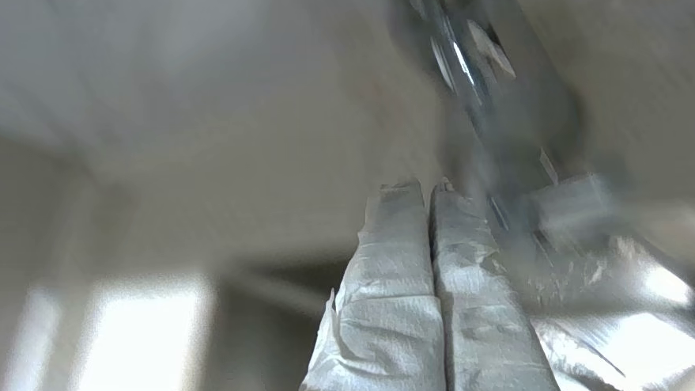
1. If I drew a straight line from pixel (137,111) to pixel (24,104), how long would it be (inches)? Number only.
3.5
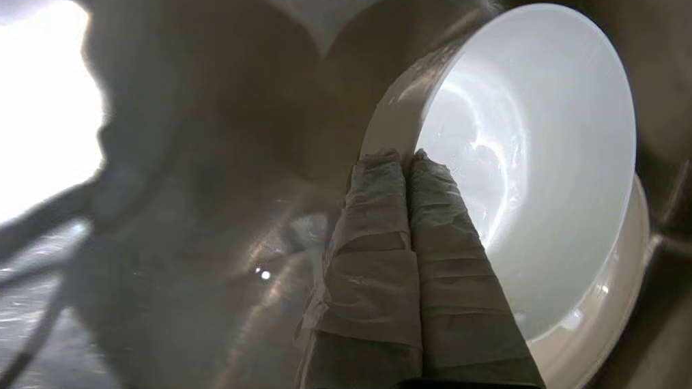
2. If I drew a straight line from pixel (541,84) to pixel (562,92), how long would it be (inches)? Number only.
0.4
